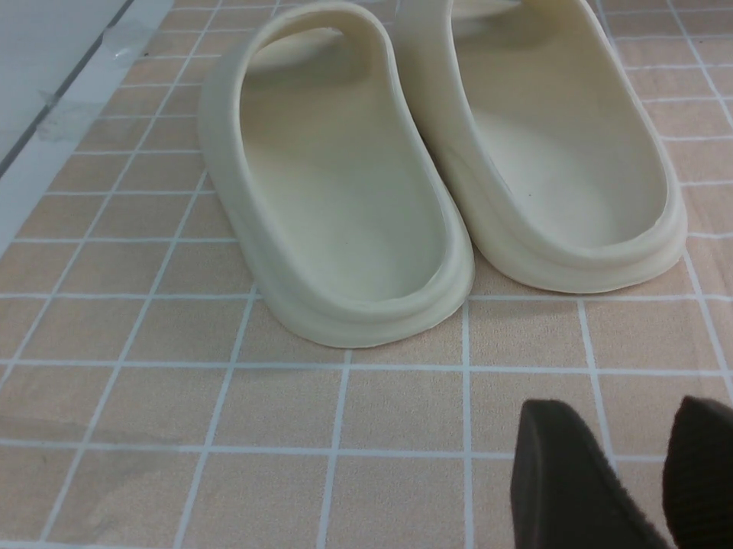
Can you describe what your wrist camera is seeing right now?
I see a pair of cream slip-on shoes side by side on a tan surface with a grid of pale lines. Two dark gripper fingers show at the bottom right, and a pale strip with a dark line runs along the upper left.
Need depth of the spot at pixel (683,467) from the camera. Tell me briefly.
About 4.4 inches from the camera.
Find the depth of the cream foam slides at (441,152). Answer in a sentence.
It's roughly 13.4 inches from the lens.
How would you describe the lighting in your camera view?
Soft and fairly even.
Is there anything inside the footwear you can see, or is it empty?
It looks empty.
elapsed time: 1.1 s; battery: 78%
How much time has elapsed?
1.1 s
